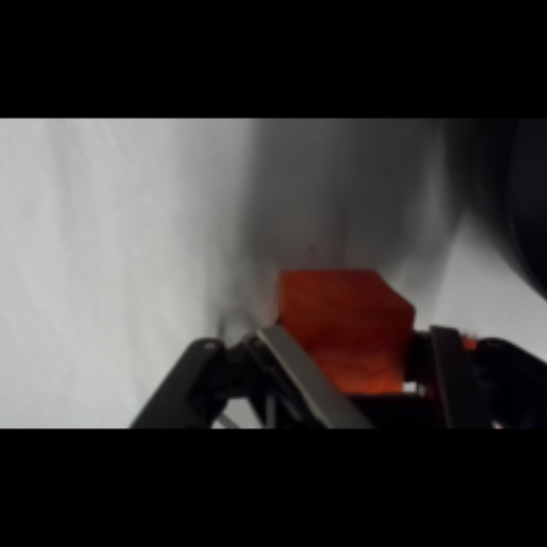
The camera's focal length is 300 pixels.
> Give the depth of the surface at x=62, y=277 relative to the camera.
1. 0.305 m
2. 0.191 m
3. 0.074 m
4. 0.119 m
2
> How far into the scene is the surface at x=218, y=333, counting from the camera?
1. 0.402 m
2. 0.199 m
2
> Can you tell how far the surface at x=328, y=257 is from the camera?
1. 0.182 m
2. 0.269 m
1
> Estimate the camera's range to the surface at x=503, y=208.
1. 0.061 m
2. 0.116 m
2
